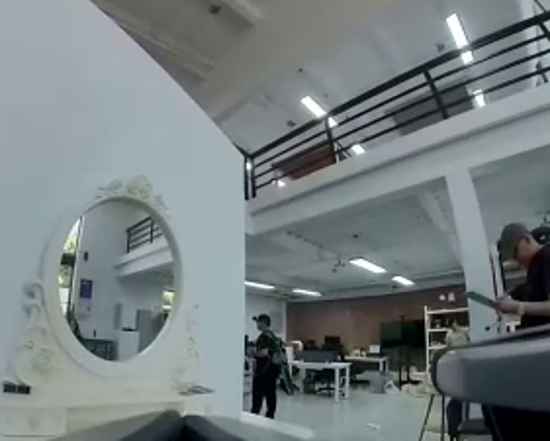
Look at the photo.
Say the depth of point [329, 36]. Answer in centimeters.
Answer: It's 477.3 centimeters away.
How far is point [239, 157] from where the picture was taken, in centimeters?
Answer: Point [239, 157] sits about 164.1 centimeters away.
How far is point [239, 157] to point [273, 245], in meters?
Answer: It comes to 3.099 meters.
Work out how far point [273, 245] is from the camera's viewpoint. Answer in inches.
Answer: About 182.9 inches from the camera.
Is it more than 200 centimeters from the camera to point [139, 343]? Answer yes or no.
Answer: no
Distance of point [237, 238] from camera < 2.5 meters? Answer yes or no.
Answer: yes
